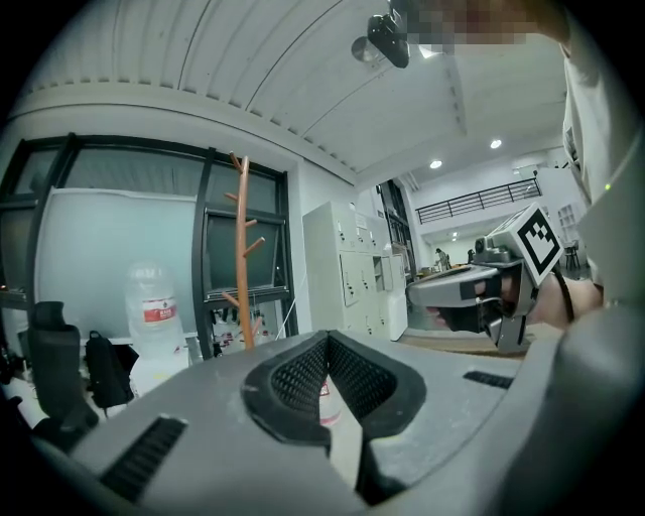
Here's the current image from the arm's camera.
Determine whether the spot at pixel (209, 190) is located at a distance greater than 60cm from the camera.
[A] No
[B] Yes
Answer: [B] Yes
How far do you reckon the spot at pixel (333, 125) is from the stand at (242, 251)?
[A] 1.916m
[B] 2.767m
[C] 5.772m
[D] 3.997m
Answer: [A] 1.916m
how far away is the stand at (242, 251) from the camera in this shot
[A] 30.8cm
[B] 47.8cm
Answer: [B] 47.8cm
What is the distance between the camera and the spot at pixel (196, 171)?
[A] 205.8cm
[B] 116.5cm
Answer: [B] 116.5cm
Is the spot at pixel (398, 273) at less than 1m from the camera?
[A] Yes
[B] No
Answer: [B] No
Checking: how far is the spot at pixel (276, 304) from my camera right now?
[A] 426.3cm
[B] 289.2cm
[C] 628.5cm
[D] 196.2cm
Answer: [D] 196.2cm
